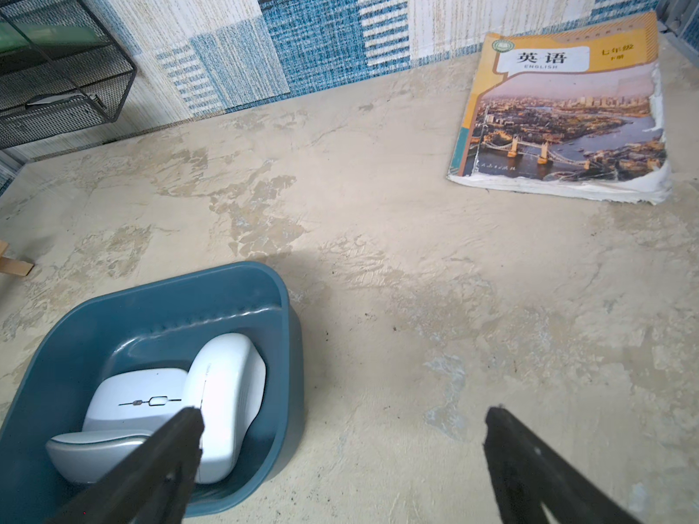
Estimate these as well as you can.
side shift to align with the book: 23.2 centimeters right
approach-axis distance from the gripper tips to the book: 27.9 centimeters
fingers-to-book vertical offset, gripper frame: 6.3 centimeters up
camera range to the teal storage box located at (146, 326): 32.1 centimeters
